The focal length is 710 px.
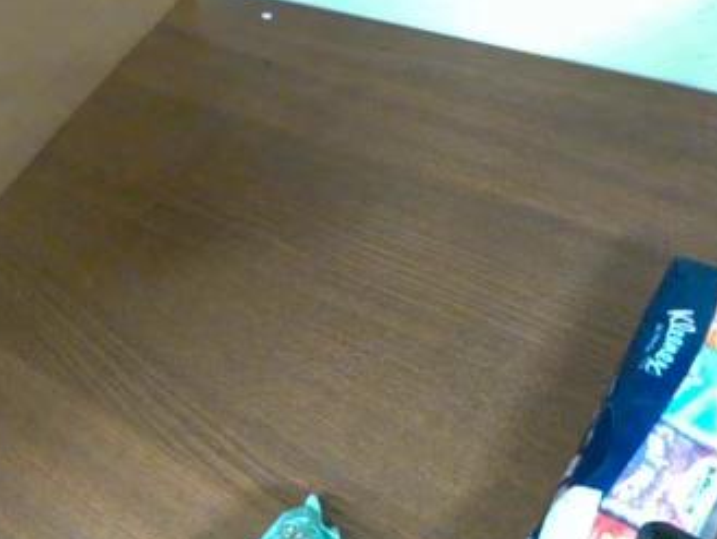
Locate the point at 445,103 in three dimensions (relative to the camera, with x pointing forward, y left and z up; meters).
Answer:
(0.595, -0.068, 0.133)

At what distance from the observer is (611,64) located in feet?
1.920

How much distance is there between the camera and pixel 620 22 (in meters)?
0.556

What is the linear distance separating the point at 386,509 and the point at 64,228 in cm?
36.0

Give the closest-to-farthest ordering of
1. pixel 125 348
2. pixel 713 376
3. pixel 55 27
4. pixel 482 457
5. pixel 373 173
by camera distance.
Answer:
pixel 713 376 → pixel 482 457 → pixel 125 348 → pixel 373 173 → pixel 55 27

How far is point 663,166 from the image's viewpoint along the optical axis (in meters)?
0.528

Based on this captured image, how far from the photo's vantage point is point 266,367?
1.575 feet

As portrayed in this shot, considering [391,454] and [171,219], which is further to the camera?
[171,219]

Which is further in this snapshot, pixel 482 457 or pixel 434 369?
pixel 434 369

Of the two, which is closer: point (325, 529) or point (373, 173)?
point (325, 529)

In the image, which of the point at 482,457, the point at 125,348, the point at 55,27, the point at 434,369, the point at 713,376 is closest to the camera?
the point at 713,376

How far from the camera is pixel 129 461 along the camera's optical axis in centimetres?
45.4

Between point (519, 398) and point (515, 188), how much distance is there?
0.166m

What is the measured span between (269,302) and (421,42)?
0.282 meters

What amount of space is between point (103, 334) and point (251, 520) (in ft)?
0.617

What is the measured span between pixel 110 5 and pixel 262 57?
151mm

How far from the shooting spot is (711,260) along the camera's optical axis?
0.480 m

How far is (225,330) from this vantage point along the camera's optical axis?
0.502m

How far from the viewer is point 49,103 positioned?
62.6cm

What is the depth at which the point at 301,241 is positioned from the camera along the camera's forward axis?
0.537m

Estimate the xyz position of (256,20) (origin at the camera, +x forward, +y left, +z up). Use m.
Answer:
(0.696, 0.101, 0.240)

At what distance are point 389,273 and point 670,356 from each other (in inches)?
7.58

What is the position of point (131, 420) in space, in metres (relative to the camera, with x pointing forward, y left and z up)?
(0.471, 0.157, -0.104)
